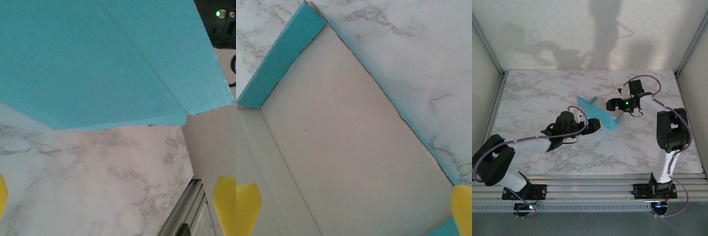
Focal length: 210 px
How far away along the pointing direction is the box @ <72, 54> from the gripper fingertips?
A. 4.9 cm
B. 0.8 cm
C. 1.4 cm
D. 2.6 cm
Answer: A.
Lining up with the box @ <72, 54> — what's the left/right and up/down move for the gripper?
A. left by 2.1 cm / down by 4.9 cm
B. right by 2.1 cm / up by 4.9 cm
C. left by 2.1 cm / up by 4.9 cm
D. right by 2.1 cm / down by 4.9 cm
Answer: C.
